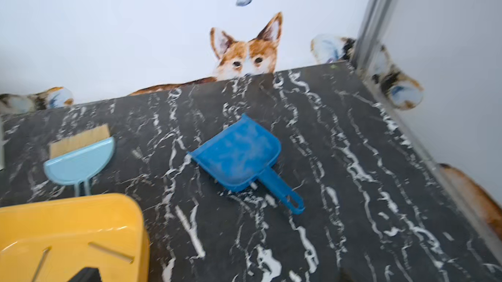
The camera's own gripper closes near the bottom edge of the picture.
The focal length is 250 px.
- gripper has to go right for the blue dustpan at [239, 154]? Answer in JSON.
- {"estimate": true}
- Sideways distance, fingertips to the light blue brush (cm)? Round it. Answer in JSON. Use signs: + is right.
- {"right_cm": -25}
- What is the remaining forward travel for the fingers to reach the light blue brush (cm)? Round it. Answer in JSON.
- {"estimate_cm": 32}
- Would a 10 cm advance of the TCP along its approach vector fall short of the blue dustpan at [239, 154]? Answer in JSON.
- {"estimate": true}
